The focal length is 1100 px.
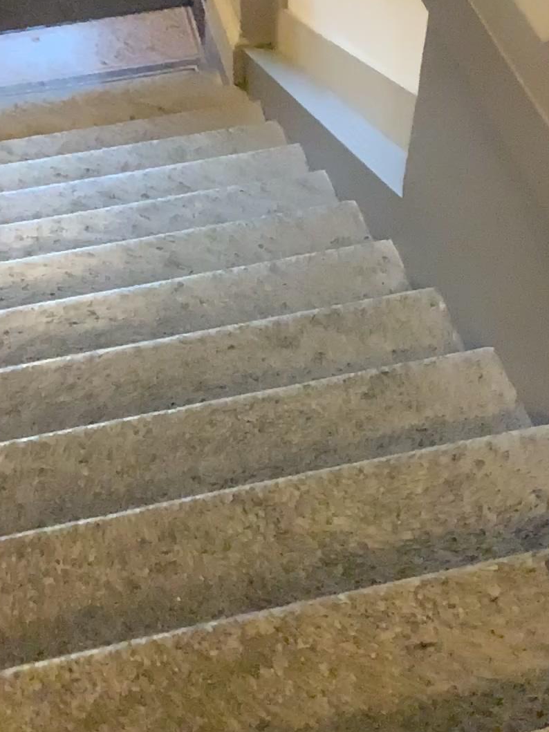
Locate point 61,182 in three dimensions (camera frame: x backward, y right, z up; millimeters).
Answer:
(-4162, -819, 707)

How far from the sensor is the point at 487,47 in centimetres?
212

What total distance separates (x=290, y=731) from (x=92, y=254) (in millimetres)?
2023

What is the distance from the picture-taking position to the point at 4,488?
2.34 metres

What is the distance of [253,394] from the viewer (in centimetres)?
259

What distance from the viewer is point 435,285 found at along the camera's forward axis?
2.94 meters

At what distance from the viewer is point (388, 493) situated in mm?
2188

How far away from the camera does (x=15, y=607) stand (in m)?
2.01

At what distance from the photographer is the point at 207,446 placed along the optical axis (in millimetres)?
2419

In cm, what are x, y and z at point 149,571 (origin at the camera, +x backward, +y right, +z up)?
(-206, -23, -38)

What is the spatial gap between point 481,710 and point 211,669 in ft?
1.39

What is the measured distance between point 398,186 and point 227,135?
1563mm

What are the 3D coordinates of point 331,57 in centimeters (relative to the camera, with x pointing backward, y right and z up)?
(-387, 21, 110)

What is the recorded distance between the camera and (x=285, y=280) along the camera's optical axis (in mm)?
3122

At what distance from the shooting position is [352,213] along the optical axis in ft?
11.7

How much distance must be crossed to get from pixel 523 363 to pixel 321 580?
2.33 ft
